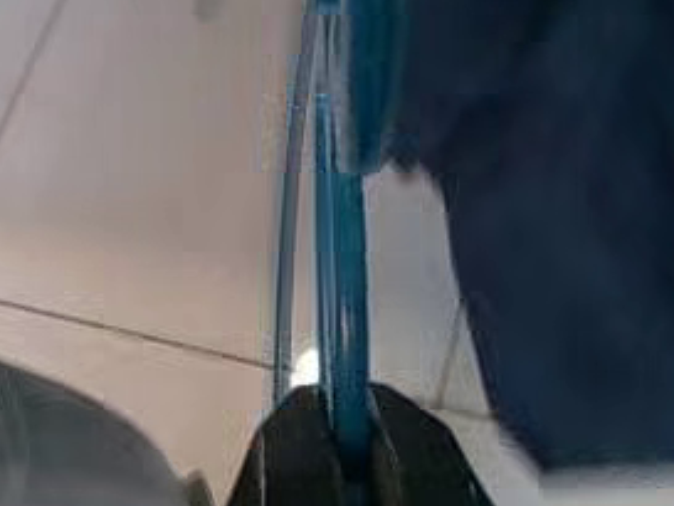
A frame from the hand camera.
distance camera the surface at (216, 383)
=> 899 mm.
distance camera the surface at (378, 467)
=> 89 mm.
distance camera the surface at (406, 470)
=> 85 mm.
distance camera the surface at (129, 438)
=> 514 mm.
